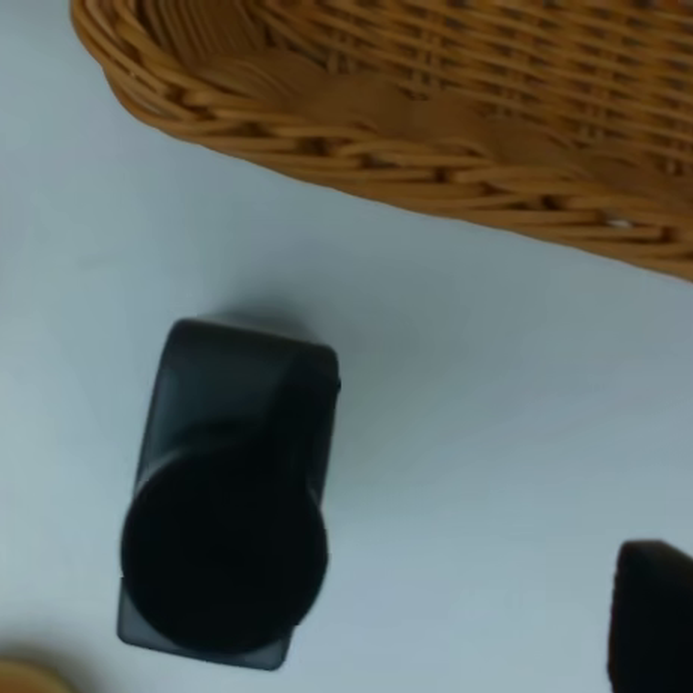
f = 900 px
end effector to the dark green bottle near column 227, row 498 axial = 1 inch
